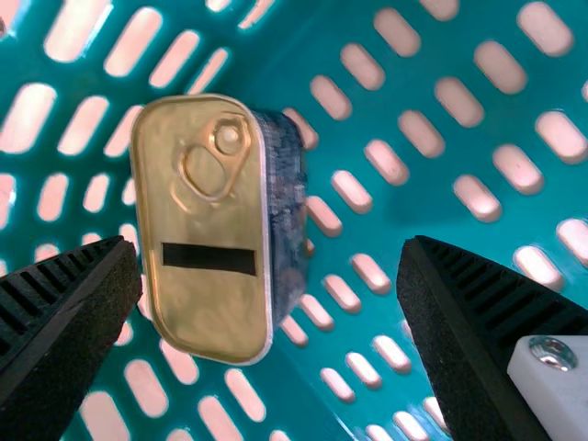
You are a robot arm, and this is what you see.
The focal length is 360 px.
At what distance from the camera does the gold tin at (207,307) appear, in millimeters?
142 millimeters.
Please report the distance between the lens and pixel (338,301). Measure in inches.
6.9 inches.
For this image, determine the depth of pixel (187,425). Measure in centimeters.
14.0 centimeters.
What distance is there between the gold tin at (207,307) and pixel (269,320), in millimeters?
27 millimeters.
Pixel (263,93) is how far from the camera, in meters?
0.168 meters.
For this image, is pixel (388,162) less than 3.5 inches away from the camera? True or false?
False.
